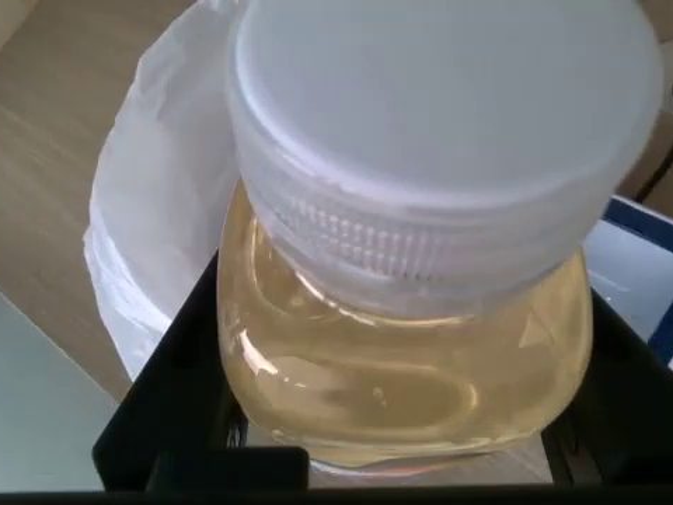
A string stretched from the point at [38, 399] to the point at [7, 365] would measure 15 centimetres.
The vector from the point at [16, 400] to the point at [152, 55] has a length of 122 centimetres.
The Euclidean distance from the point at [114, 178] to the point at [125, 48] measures 24 centimetres.
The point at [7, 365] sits 122 centimetres from the camera.
